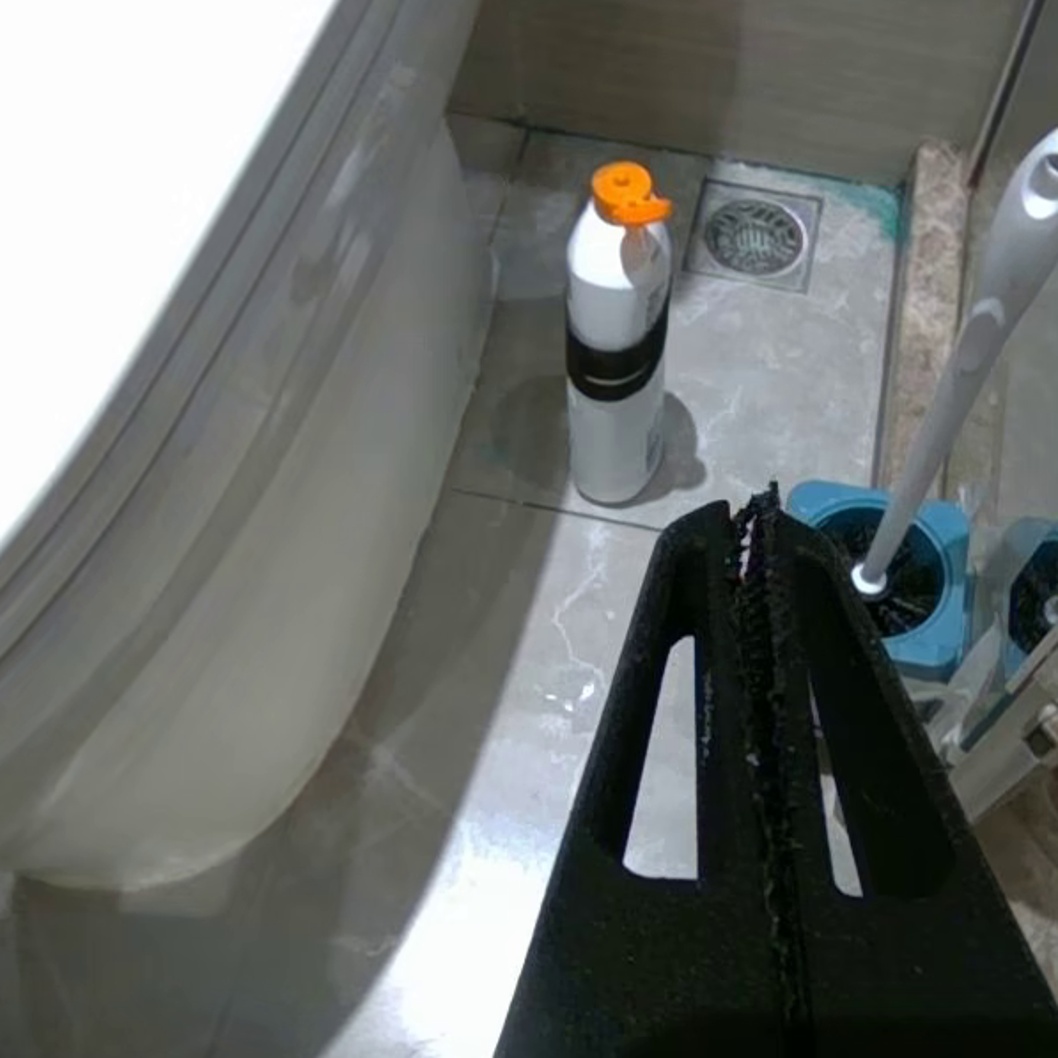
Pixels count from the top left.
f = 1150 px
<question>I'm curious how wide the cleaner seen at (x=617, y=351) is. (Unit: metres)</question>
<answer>I'd estimate 0.056 m.</answer>
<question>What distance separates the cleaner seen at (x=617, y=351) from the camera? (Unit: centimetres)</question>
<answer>63.5 cm from the camera.</answer>
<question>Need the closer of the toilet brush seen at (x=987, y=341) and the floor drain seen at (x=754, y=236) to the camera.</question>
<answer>It looks like the toilet brush is nearer.</answer>
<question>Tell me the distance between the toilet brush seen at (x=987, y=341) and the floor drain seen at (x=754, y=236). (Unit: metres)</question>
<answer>Around 0.499 m.</answer>
